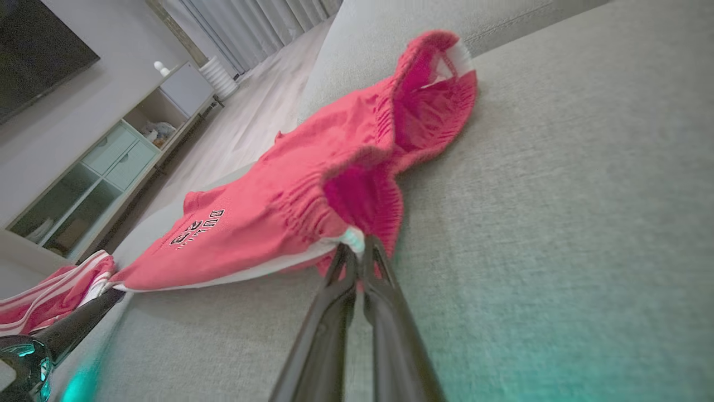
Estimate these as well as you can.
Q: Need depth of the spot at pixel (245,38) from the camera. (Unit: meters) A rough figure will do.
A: 3.27 m
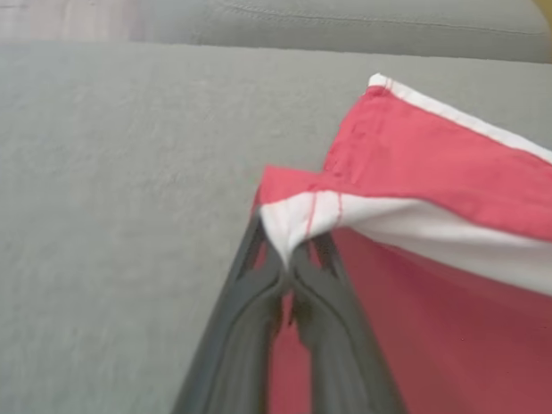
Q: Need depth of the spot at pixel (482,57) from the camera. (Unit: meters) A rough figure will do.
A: 0.57 m
